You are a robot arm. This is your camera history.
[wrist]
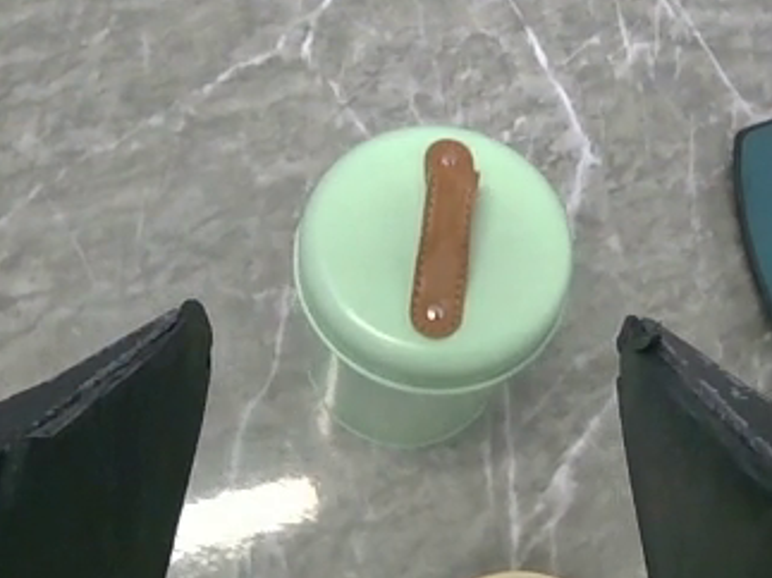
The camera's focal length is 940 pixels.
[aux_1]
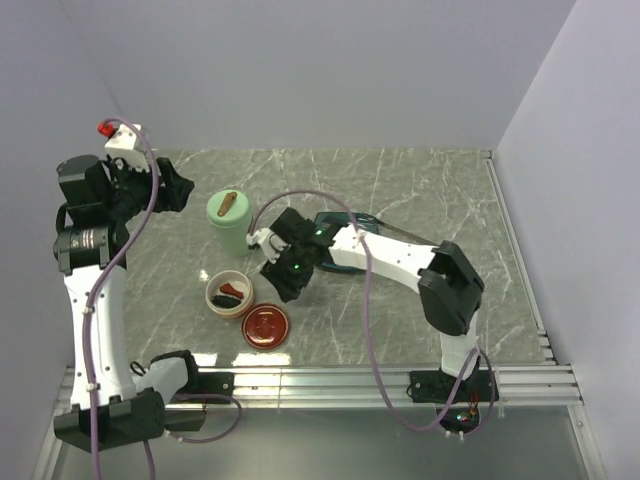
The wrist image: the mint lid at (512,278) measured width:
4 inches.
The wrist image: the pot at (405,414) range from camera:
16 inches.
